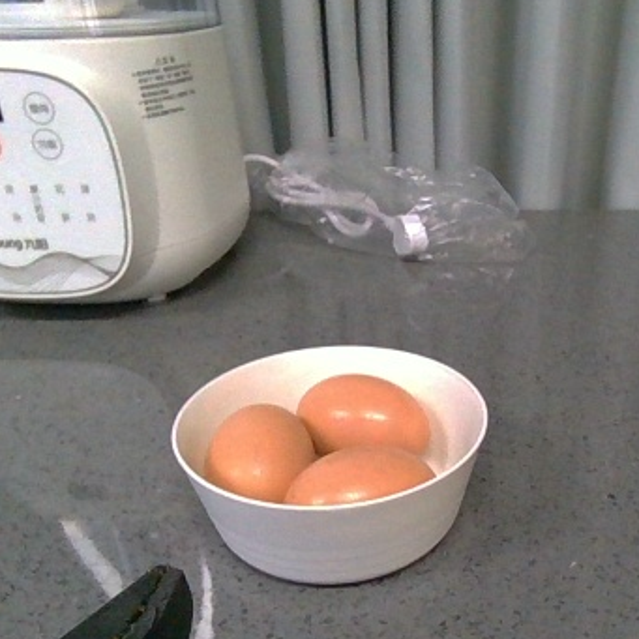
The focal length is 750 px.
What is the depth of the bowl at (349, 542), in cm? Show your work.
Real size ~ 10.6 cm
Edges: (180, 464), (473, 464)
Apparent size = 473 - 180 = 293 px
Distance from the camera = focal length * real size / apparent size = 750 * 10.6 / 293 = 27.1 cm
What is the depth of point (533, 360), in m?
0.435
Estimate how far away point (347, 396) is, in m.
0.309
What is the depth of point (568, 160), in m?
0.724
